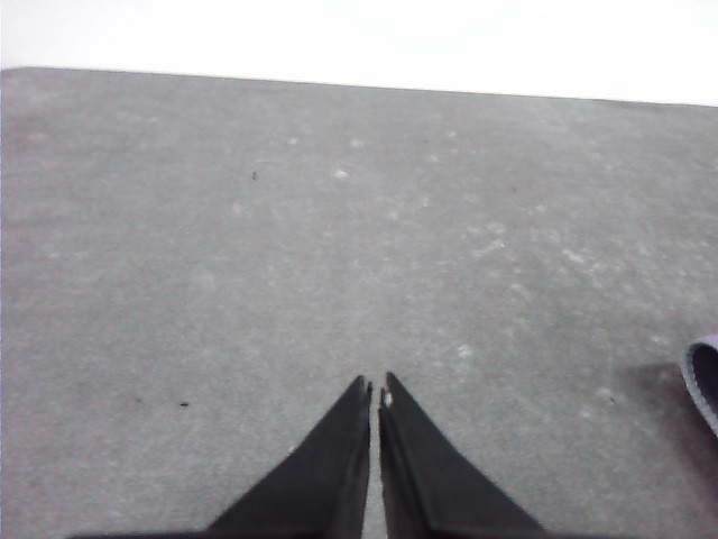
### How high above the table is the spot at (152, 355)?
0 millimetres

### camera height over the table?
209 millimetres

